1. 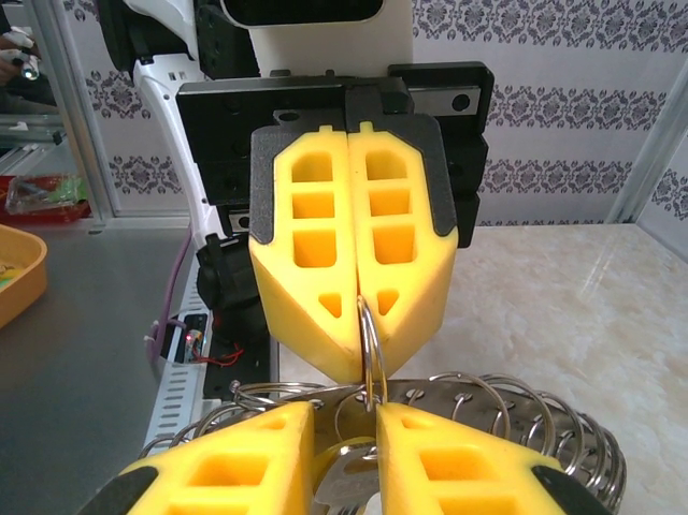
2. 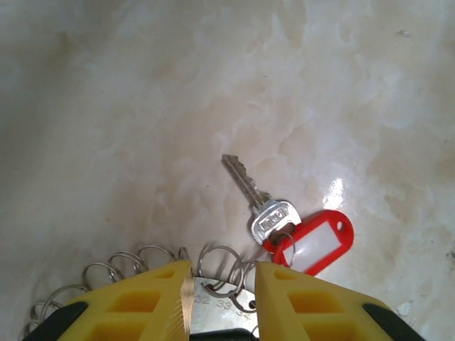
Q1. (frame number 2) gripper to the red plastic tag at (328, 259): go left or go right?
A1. right

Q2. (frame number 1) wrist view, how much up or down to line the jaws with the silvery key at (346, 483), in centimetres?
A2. 3.4cm down

